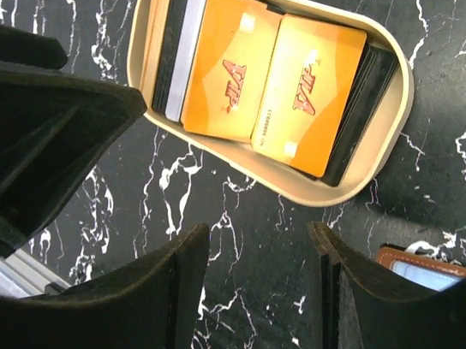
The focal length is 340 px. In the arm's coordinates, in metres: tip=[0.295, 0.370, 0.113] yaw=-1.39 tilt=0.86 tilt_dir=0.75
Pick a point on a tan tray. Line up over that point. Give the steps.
Tan tray: pixel (275, 175)
Spot straight below the gripper: (305, 205)
Error right in the image ≈ -0.026 m
Error up in the image ≈ 0.013 m
Image right, in the arm's axes = (cos(yaw), sin(yaw)) = (cos(-1.39), sin(-1.39)) = (0.180, -0.984)
Image up, in the arm's axes = (-sin(yaw), cos(yaw)) = (0.984, 0.180)
Move = error right × image right + error up × image up = -0.026 × (0.180, -0.984) + 0.013 × (0.984, 0.180) = (0.008, 0.028) m
Goal = tip + move = (0.295, 0.370) + (0.008, 0.028) = (0.303, 0.398) m
Length of the move = √(0.008² + 0.028²) = 0.029 m
Lined up before the move (within 0.02 m)? 0.029 ≥ 0.02, so no
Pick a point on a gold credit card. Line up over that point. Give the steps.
Gold credit card: pixel (317, 54)
Spot straight below the gripper: (305, 205)
Error right in the image ≈ -0.004 m
Error up in the image ≈ 0.085 m
Image right, in the arm's axes = (cos(yaw), sin(yaw)) = (cos(-1.39), sin(-1.39)) = (0.180, -0.984)
Image up, in the arm's axes = (-sin(yaw), cos(yaw)) = (0.984, 0.180)
Move = error right × image right + error up × image up = -0.004 × (0.180, -0.984) + 0.085 × (0.984, 0.180) = (0.083, 0.019) m
Goal = tip + move = (0.295, 0.370) + (0.083, 0.019) = (0.378, 0.389) m
Length of the move = √(0.083² + 0.019²) = 0.085 m
Lined up before the move (within 0.02 m)? 0.085 ≥ 0.02, so no
